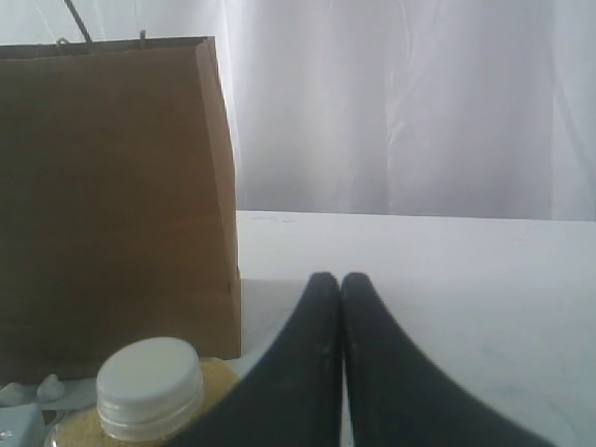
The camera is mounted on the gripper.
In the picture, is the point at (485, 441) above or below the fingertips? Below
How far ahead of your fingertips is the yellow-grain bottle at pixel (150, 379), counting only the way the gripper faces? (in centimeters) About 6.2 centimeters
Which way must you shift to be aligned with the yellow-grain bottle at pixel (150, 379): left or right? Left
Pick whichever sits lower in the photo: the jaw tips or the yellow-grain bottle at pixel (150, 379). The yellow-grain bottle at pixel (150, 379)
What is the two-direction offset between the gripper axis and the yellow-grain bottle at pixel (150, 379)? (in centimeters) Left by 7.1 centimeters / down by 7.1 centimeters
